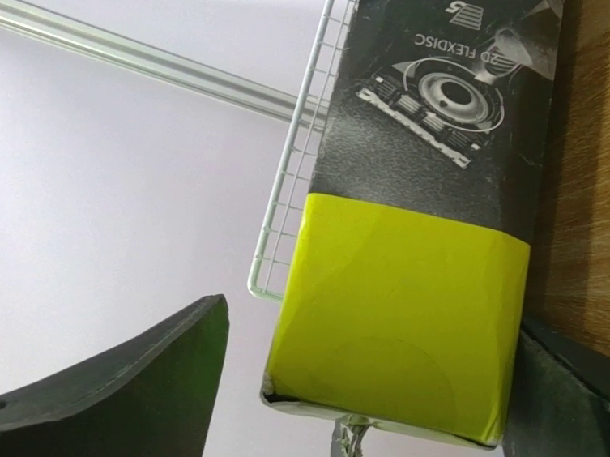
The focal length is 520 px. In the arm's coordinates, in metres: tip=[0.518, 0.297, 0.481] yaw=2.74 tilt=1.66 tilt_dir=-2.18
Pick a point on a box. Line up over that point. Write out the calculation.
Box: pixel (401, 312)
Where the gripper would land: (487, 345)
Error right in the image ≈ 0.029 m, after correcting for the viewing angle (in raw pixels, the point is left of the landing spot)
Error up in the image ≈ -0.029 m, after correcting for the viewing angle (in raw pixels, the point is above the landing spot)
Image right, in the arm's axes = (cos(yaw), sin(yaw)) = (cos(2.74), sin(2.74)) = (-0.920, 0.391)
Image up, in the arm's axes = (-sin(yaw), cos(yaw)) = (-0.391, -0.920)
Move = error right × image right + error up × image up = 0.029 × (-0.920, 0.391) + (-0.029) × (-0.391, -0.920) = (-0.015, 0.038) m
Goal = tip + move = (0.518, 0.297) + (-0.015, 0.038) = (0.503, 0.335) m
Distance to move = √((-0.015)² + 0.038²) = 0.041 m
Already lined up (within 0.02 m)? 0.041 ≥ 0.02, so no
